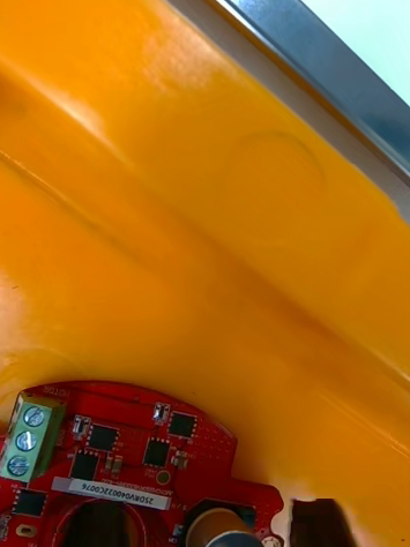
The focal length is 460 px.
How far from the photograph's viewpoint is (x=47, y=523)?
0.10 m

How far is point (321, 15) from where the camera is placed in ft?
0.39

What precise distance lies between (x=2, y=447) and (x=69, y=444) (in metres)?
0.01

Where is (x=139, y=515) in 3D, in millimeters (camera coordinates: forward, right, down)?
(105, -16, 58)

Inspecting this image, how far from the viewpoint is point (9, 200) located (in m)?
0.11

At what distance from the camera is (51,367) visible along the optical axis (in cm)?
10.7

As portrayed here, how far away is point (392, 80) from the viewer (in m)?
0.12

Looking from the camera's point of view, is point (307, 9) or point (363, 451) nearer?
point (307, 9)

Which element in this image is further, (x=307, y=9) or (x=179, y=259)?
(x=179, y=259)

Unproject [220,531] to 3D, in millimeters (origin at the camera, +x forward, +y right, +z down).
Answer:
(94, 3, 56)

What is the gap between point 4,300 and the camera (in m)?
0.10

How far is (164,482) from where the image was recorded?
107 mm

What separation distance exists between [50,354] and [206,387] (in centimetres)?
3.9

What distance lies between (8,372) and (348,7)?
12.5 cm

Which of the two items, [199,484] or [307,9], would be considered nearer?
[307,9]

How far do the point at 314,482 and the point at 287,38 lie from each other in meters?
0.11

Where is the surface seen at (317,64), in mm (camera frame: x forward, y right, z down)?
(88, 21, -40)

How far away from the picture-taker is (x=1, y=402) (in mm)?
104

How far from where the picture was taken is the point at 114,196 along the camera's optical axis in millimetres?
102

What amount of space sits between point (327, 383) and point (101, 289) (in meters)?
0.06

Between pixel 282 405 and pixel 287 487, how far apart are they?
0.88 inches
